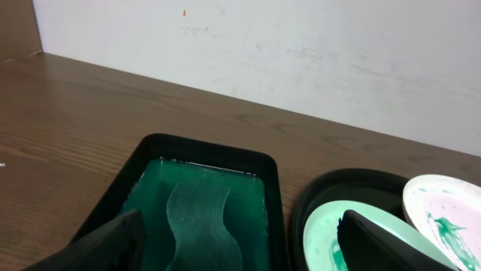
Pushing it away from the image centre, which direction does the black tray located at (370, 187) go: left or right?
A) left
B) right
B

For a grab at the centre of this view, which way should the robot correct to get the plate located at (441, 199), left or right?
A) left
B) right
B

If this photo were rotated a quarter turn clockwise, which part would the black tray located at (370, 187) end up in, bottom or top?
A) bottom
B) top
A

